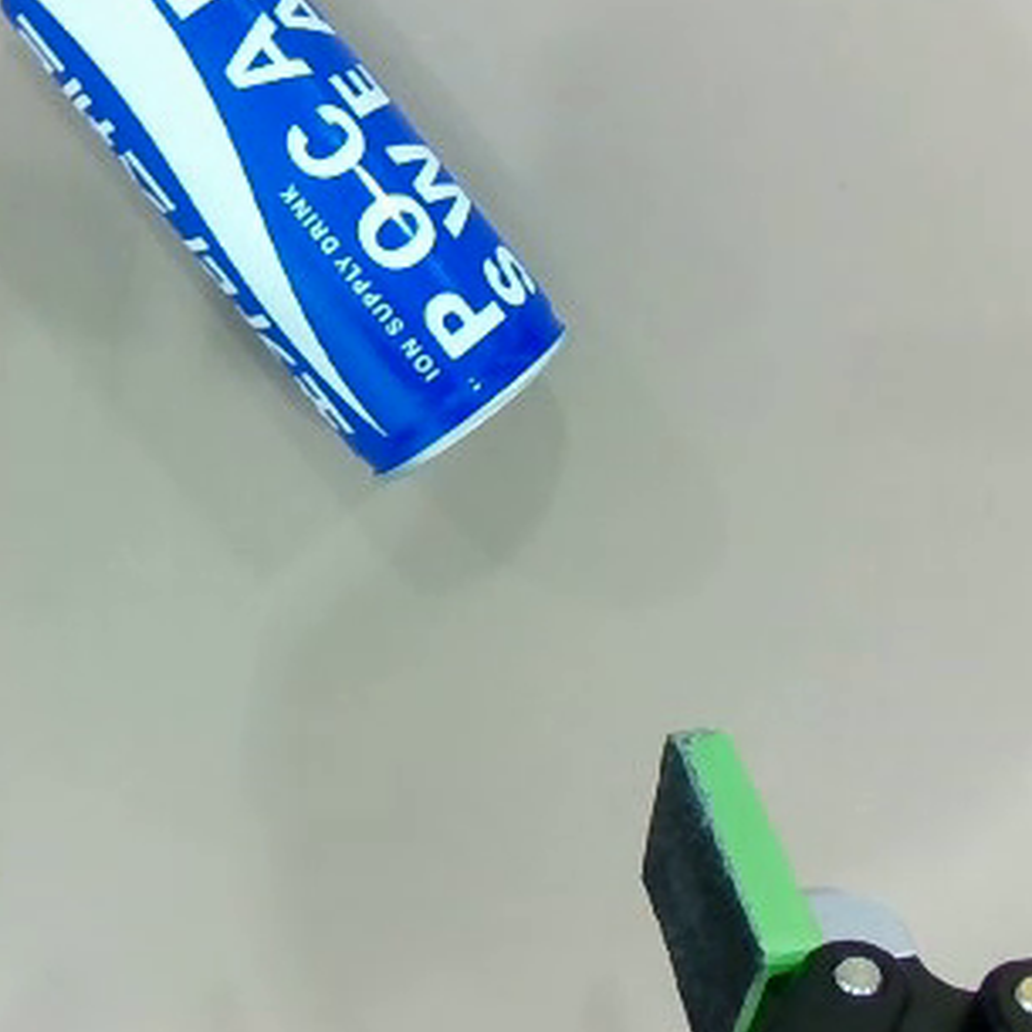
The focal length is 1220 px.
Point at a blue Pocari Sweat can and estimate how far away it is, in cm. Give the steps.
Pixel: (275, 177)
Opposite edges: (176, 237), (374, 78)
Size in pixels = sqrt((374 - 176)^2 + (237 - 78)^2) = 254 px
True size ≈ 5.1 cm
Distance = focal length * true size / size in pixels = 1220 * 5.1 / 254 = 24.5 cm
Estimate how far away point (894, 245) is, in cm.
28.3
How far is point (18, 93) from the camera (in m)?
0.273
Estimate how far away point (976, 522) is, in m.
0.289
